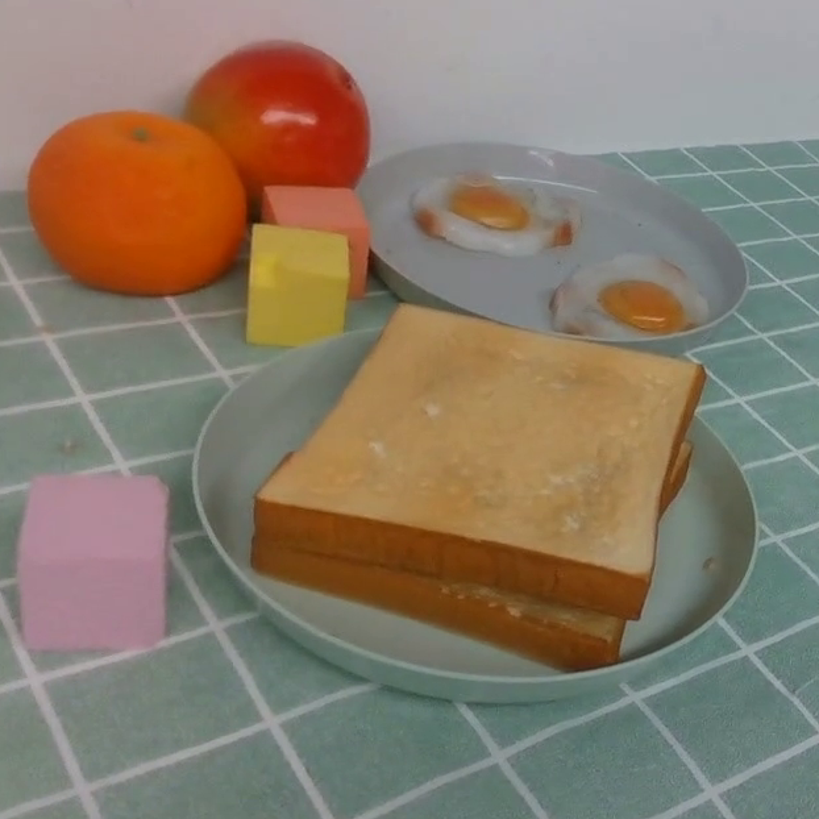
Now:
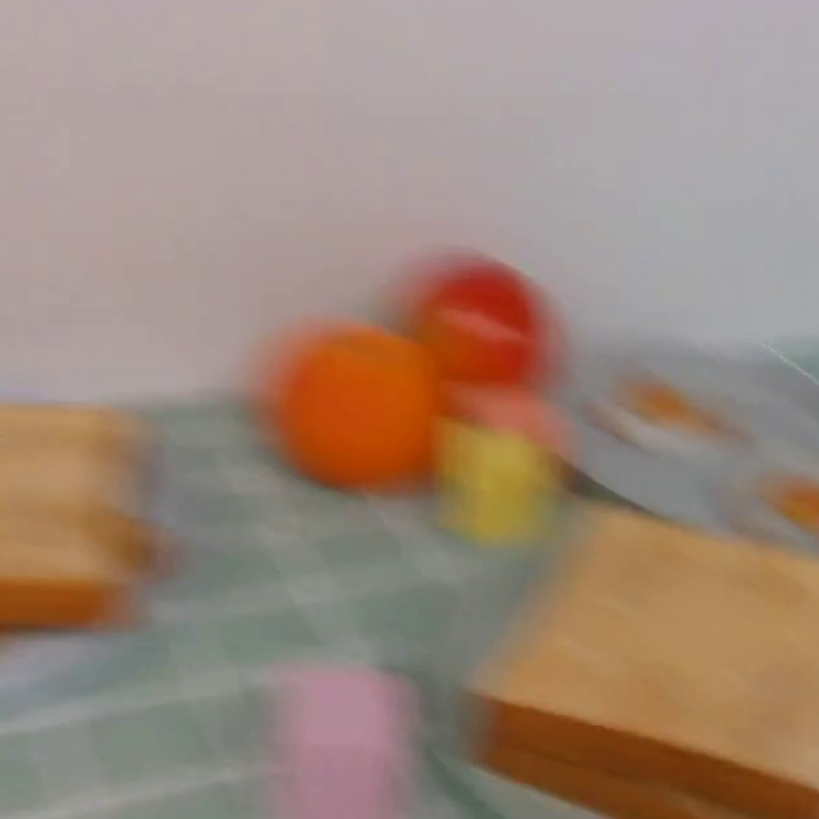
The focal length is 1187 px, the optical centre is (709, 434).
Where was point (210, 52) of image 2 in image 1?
out of view
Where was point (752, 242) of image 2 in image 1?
[584, 27]
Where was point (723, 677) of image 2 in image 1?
[531, 472]
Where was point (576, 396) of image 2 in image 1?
[390, 193]
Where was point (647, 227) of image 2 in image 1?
[464, 5]
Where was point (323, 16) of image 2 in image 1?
out of view
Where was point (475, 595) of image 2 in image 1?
[267, 399]
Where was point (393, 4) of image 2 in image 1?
out of view
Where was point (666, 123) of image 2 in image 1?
out of view
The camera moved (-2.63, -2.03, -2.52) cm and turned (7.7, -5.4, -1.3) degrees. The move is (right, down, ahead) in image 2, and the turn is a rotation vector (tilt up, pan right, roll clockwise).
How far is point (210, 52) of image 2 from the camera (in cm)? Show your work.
Match in image 1: out of view, so can't triangulate
Depth ≈ 49.1 cm
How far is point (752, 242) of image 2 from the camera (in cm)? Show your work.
Match in image 1: (584, 27)
Lens distortion: small
With the camera's turn undone = (584, 27) rotated by (-7.7, 5.4, 1.3) degrees = (706, 199)
Parallax in x = 706 − 752 = -46 px
Pixels from centre = 706 − 709 = -3 px
Depth = (focal length × move right − pixels from centre × move ahead) ÷ parallax = (1187 × (-2.63) − (-3) × (-2.52)) ÷ (-46) = (-3121.81 − 7.56) ÷ (-46) = -3129.37 ÷ (-46) = 68.0 cm
